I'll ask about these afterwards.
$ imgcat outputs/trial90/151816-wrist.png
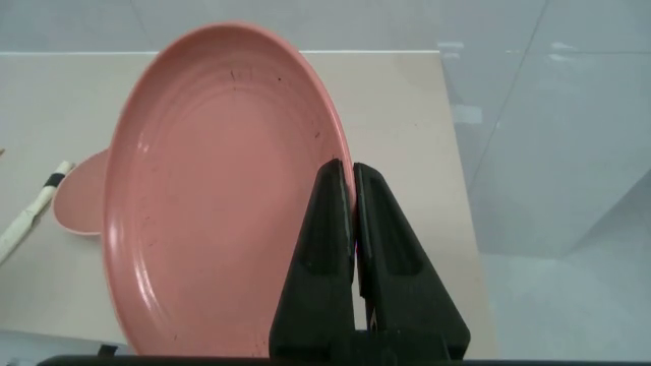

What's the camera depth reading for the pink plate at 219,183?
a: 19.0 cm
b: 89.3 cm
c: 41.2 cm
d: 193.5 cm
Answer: a
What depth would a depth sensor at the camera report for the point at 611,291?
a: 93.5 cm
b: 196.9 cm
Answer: a
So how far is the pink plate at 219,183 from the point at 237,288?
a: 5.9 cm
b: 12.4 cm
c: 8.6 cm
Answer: a
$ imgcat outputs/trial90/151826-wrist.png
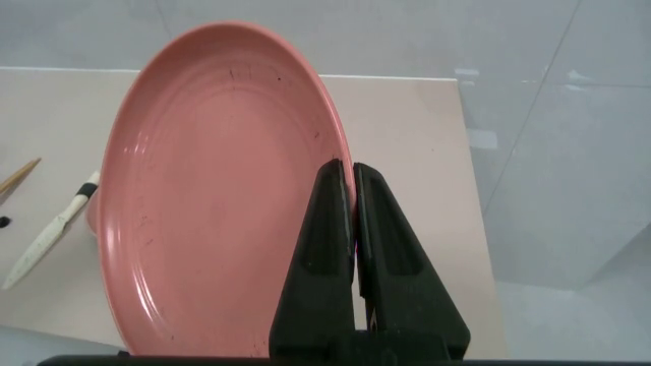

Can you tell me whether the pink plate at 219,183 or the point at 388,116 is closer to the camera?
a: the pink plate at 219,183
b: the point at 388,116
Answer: a
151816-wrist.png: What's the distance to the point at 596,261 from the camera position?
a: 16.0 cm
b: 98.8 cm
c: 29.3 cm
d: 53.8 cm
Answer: b
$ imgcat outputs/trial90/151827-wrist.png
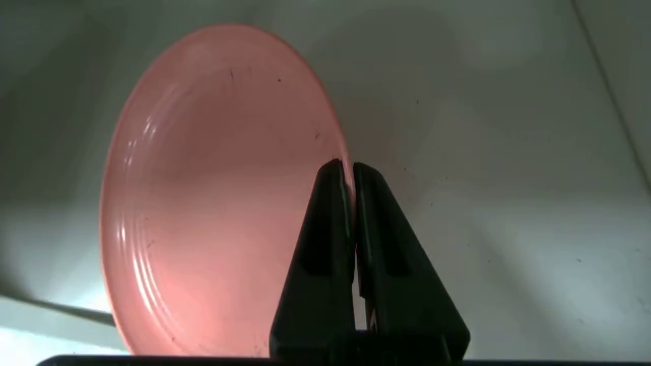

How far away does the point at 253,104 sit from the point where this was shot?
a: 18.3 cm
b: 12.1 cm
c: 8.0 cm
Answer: a
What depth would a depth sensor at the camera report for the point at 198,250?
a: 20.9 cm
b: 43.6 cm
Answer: a
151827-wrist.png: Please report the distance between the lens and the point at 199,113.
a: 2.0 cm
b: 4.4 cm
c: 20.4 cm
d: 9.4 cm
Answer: c
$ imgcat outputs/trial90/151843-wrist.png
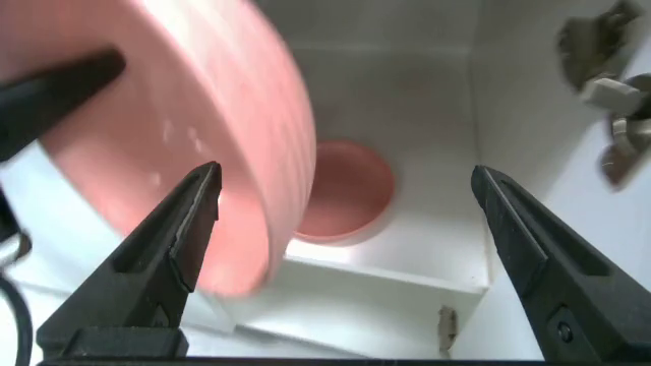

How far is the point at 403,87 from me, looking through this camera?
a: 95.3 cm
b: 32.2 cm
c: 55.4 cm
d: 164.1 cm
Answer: c
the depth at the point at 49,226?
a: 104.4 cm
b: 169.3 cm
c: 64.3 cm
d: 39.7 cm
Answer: d
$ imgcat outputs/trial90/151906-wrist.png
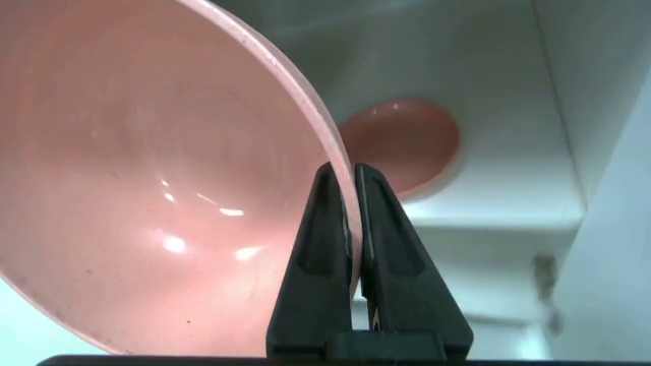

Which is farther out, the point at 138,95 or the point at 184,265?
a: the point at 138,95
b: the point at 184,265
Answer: b
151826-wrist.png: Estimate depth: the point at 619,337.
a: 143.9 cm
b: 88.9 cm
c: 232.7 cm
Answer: b
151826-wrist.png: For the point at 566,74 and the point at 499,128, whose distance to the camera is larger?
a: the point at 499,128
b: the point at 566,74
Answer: a
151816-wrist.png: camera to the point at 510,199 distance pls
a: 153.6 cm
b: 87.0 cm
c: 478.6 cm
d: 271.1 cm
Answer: b
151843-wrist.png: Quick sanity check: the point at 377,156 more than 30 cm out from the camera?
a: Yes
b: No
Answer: a
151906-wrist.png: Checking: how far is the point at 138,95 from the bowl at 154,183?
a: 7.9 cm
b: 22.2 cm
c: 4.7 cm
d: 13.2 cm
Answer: c
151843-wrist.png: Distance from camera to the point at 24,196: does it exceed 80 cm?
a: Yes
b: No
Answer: b
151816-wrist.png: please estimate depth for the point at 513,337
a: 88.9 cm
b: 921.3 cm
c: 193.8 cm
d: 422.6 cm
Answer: a
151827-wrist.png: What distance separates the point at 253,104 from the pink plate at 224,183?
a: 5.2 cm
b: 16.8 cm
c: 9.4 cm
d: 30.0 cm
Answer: a
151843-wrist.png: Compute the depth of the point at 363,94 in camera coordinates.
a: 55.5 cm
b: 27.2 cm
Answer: a
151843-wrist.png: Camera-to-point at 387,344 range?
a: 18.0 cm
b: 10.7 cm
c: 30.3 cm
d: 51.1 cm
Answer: d
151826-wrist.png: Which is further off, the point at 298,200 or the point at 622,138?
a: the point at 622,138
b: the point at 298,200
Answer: a
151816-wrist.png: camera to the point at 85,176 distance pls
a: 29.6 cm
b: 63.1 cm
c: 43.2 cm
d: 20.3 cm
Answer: c
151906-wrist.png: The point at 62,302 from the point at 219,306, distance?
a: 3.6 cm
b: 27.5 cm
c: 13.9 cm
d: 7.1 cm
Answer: d
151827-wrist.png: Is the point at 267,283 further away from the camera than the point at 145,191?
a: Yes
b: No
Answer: b
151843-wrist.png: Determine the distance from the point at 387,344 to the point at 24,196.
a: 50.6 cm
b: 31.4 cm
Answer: a
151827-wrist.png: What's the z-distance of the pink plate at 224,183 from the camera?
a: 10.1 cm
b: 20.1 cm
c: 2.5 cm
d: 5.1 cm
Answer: b
